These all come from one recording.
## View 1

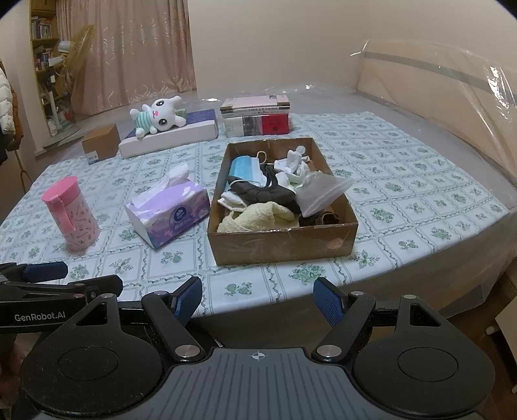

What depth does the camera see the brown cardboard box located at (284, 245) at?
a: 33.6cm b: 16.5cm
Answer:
a: 33.6cm
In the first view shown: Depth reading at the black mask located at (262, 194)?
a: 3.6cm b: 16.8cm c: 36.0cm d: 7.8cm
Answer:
c: 36.0cm
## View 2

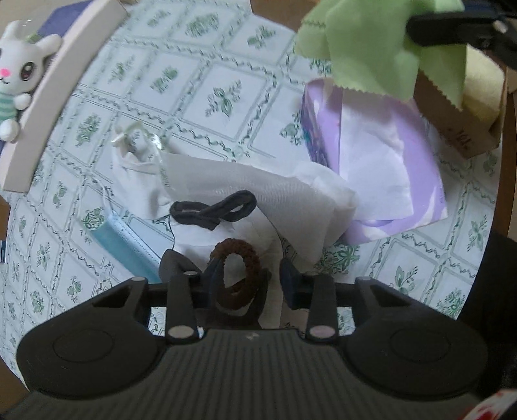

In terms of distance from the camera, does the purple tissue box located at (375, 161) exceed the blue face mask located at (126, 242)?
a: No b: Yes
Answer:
a: No
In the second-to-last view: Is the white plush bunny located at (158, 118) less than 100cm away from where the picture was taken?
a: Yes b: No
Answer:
a: Yes
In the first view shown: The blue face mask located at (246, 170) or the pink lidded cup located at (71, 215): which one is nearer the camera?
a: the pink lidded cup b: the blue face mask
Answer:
a: the pink lidded cup
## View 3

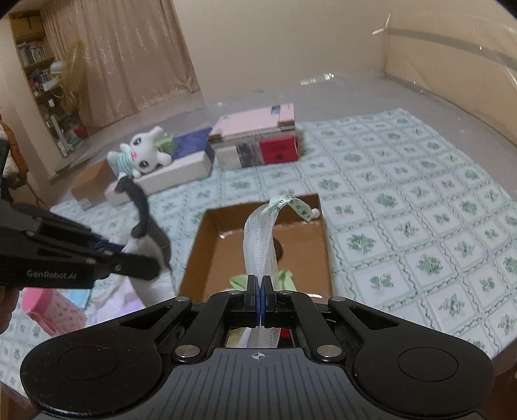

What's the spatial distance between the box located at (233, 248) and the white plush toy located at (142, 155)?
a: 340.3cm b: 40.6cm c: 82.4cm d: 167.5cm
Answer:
b: 40.6cm
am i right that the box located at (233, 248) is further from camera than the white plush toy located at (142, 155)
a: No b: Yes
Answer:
a: No
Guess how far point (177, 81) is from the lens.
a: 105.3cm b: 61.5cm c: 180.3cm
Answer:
c: 180.3cm
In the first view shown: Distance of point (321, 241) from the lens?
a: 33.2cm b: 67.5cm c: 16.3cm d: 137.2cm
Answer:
a: 33.2cm
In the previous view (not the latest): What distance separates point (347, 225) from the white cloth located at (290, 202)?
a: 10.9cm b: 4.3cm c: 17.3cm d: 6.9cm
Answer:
b: 4.3cm
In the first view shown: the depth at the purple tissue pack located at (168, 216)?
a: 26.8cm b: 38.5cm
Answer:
b: 38.5cm
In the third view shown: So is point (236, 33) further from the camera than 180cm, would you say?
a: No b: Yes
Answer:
a: No
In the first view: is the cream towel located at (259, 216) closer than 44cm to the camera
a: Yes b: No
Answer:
a: Yes
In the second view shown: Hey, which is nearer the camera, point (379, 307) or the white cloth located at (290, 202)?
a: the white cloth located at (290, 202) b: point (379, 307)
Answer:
b: point (379, 307)
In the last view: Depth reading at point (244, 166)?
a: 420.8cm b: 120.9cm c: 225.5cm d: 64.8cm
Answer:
d: 64.8cm
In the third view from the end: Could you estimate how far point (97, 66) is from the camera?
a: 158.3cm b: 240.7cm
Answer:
a: 158.3cm
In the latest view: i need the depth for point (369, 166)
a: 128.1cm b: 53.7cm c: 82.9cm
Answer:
b: 53.7cm
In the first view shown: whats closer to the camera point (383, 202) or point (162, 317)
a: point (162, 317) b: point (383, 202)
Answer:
a: point (162, 317)
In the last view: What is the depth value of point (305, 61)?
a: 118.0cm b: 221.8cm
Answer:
a: 118.0cm
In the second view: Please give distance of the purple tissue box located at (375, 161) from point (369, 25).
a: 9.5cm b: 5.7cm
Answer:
a: 9.5cm
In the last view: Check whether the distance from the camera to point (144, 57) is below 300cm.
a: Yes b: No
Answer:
a: Yes
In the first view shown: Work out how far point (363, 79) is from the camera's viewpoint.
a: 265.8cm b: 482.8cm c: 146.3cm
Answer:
c: 146.3cm
